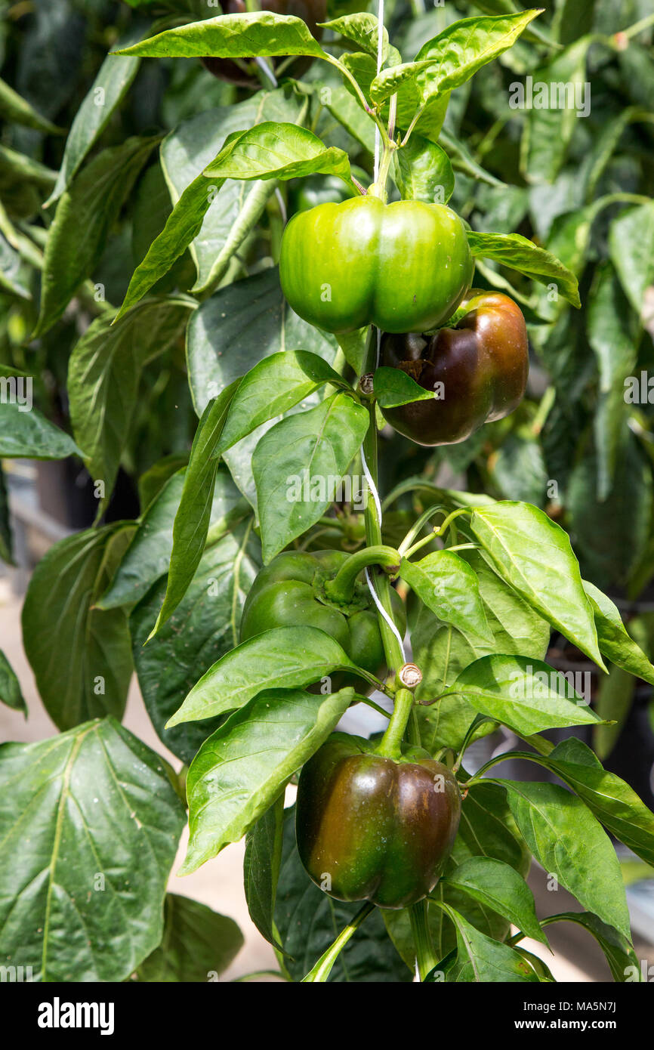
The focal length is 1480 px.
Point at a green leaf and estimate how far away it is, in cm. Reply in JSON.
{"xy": [194, 504], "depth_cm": 61.9}
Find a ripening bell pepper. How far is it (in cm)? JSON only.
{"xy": [376, 264], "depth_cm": 58.7}
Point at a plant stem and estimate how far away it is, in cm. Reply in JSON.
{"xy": [376, 541], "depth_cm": 66.2}
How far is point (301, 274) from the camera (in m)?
0.600
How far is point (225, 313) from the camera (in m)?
0.754
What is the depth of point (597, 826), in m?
0.622
